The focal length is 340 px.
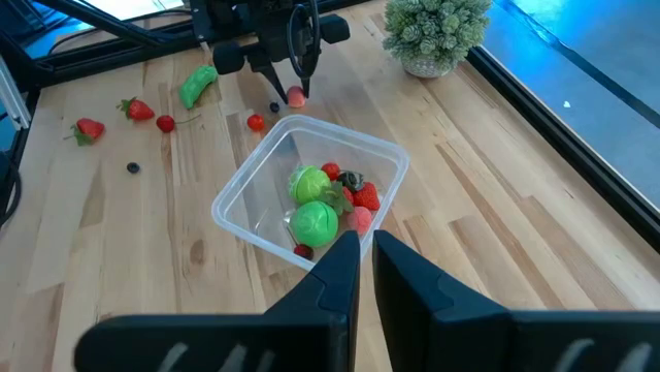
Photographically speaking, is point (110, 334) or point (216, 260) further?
point (216, 260)

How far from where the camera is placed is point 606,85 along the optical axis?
1.82m

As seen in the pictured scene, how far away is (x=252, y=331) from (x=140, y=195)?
1.631 feet

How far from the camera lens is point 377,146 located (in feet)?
1.42

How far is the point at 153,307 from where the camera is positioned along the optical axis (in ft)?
1.21

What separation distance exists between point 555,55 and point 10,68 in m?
2.46

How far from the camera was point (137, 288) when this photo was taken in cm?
38.1

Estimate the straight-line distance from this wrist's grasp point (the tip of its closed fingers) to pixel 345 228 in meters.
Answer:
0.30

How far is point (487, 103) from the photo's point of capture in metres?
0.52

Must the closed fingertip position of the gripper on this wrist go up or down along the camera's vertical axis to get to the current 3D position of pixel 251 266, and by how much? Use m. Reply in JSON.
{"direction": "down", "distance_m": 0.072}

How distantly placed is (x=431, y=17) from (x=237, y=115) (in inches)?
12.81

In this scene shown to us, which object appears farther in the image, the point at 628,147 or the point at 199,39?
the point at 628,147

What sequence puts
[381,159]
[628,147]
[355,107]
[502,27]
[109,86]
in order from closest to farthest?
[381,159] < [355,107] < [109,86] < [628,147] < [502,27]

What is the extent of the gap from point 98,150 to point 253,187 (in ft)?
0.91

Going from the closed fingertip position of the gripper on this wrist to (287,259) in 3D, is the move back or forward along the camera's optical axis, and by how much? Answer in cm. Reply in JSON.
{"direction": "forward", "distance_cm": 25.3}

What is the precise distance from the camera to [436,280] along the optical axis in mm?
71

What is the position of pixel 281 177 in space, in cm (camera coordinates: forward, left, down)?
(45.5, 7.0, -1.4)

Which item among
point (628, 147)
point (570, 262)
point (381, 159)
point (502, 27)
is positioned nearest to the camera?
point (570, 262)

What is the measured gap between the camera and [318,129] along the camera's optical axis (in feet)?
1.50

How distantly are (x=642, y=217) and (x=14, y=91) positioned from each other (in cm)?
95.3

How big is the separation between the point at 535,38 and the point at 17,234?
2593 millimetres

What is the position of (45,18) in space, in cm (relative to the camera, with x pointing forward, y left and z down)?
(73.9, 63.7, -37.7)

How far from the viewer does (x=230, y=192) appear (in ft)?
1.35

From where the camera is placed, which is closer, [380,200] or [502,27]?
[380,200]

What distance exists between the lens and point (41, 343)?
0.35 m

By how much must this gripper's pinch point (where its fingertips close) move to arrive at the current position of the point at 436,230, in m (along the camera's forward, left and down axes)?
(0.289, -0.113, 0.032)

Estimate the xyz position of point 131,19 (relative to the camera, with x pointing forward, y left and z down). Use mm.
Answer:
(764, 463, -388)
